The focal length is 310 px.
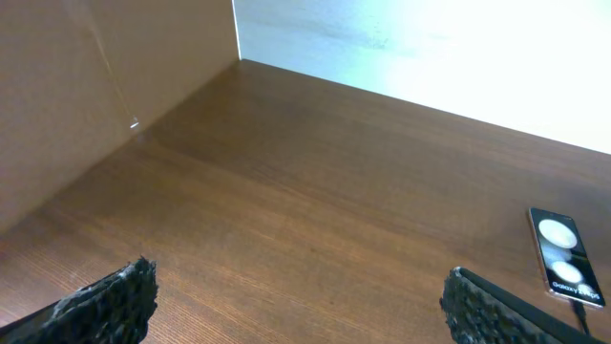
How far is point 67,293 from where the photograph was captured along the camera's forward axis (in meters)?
0.40

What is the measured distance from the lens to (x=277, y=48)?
2.794 ft

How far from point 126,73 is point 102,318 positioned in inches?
24.79

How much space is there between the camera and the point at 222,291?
0.42m

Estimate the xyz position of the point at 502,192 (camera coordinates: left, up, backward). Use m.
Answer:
(-0.374, -0.038, -0.587)

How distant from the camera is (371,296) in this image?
427 millimetres

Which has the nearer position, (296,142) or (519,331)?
(519,331)

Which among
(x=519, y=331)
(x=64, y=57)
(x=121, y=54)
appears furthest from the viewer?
(x=121, y=54)

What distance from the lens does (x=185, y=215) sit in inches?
19.84

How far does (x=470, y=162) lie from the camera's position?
64.0cm

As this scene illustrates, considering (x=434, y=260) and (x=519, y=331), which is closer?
(x=519, y=331)

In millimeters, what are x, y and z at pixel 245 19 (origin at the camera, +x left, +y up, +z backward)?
(163, 413, -832)

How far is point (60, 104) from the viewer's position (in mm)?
488

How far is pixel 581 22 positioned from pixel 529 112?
192 mm

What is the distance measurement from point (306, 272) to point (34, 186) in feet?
1.48

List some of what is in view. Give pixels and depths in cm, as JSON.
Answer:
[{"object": "pale wall", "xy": [430, 48], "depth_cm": 70.0}, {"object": "brown panel", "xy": [96, 96], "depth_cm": 53.8}]

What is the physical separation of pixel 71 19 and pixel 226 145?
313 millimetres

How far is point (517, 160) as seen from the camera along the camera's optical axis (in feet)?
2.16
